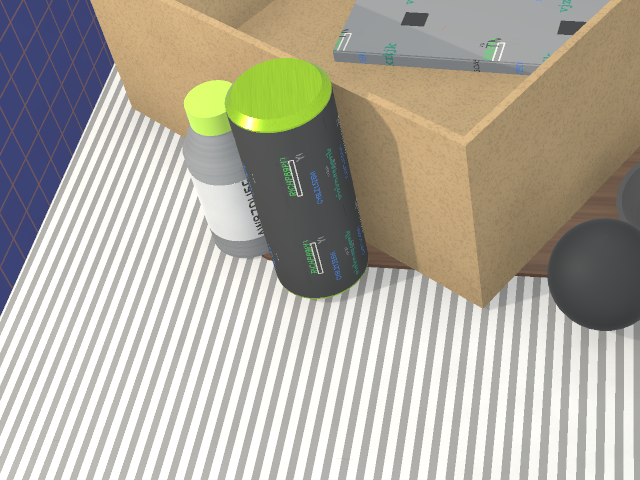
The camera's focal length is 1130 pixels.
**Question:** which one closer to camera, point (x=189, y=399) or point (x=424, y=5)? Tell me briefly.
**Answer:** In the depth comparison of point (x=189, y=399) and point (x=424, y=5), the closer one is point (x=189, y=399).

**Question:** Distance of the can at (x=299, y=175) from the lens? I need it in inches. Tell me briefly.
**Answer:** The distance from the camera to the can at (x=299, y=175) is 21.8 inches.

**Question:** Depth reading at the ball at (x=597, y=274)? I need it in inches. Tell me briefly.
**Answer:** The camera is separated from the ball at (x=597, y=274) by 21.4 inches.

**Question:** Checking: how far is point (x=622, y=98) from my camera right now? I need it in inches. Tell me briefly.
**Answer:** Point (x=622, y=98) is at a depth of 24.4 inches.

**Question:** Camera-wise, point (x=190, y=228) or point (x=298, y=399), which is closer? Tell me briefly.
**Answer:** In the depth comparison of point (x=190, y=228) and point (x=298, y=399), the closer one is point (x=298, y=399).

